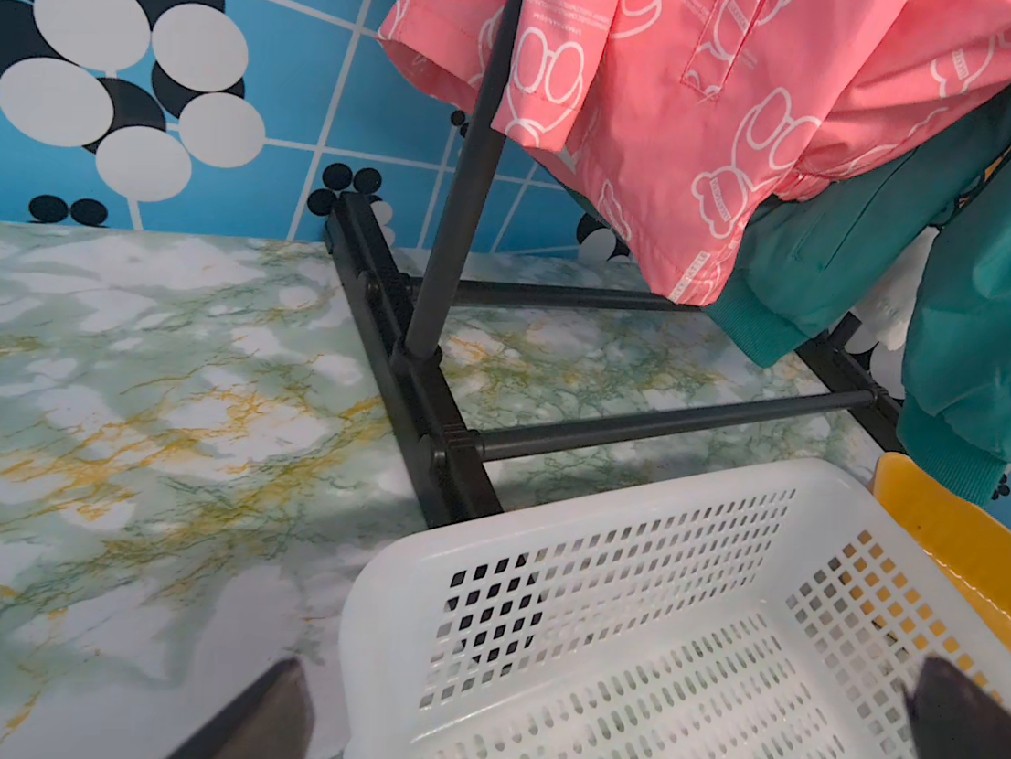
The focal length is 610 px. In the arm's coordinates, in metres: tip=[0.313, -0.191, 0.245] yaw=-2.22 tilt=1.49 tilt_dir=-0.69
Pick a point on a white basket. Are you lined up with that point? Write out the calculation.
White basket: pixel (633, 668)
Spot straight below the gripper: below the image
Offset right in the image ≈ 0.129 m
Offset up in the image ≈ 0.162 m
Image right, in the arm's axes = (cos(yaw), sin(yaw)) = (cos(-2.22), sin(-2.22)) = (-0.605, -0.797)
Image up, in the arm's axes = (-sin(yaw), cos(yaw)) = (0.797, -0.605)
Move = offset right · image right + offset up · image up = 0.129 · (-0.605, -0.797) + 0.162 · (0.797, -0.605) = (0.051, -0.201) m
New position = tip + move = (0.313, -0.191) + (0.051, -0.201) = (0.364, -0.392) m
Length of the move = √(0.051² + (-0.201)²) = 0.207 m
Lined up (within 0.02 m)? 0.207 ≥ 0.02, so no
